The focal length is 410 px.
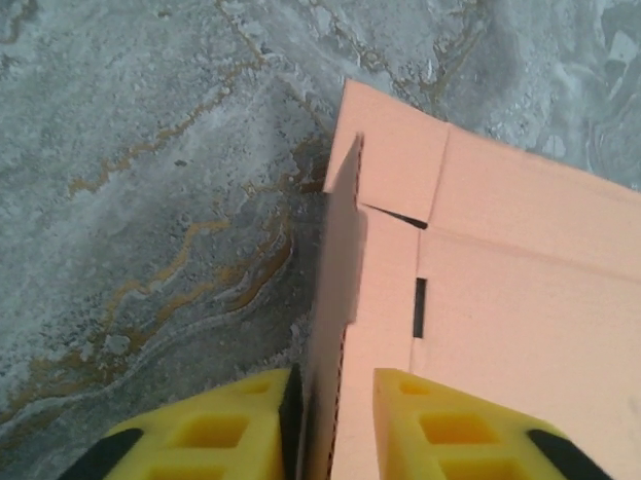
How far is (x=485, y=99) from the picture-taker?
0.590ft

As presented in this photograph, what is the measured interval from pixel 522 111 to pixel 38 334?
206mm

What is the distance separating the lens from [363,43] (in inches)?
6.25

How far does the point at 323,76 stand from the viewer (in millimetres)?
148

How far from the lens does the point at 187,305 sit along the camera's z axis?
0.370 ft

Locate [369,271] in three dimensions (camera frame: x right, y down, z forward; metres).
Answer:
(0.015, 0.010, 0.125)

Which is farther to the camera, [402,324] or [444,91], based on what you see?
[444,91]

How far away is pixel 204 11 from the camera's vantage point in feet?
0.441

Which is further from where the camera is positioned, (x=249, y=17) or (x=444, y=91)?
(x=444, y=91)

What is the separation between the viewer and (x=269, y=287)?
0.123m

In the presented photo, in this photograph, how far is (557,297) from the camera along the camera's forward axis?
157 millimetres

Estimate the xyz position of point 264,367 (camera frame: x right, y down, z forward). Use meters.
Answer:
(-0.016, 0.037, 0.117)

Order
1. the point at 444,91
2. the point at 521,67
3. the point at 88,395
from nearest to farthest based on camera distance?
the point at 88,395 → the point at 444,91 → the point at 521,67

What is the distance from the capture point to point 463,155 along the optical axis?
14.1cm

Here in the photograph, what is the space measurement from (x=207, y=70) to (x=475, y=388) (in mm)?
139

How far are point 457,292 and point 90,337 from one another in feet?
0.370

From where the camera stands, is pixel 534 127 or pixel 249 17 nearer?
pixel 249 17

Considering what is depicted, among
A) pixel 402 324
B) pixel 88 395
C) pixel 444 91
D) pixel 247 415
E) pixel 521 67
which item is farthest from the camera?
pixel 521 67

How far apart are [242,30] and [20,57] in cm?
6.6

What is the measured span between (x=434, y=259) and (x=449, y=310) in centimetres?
1.8

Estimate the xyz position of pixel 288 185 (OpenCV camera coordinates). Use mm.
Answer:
(-10, -18, 133)

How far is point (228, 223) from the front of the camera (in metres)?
0.122

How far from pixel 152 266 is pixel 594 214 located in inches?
6.63
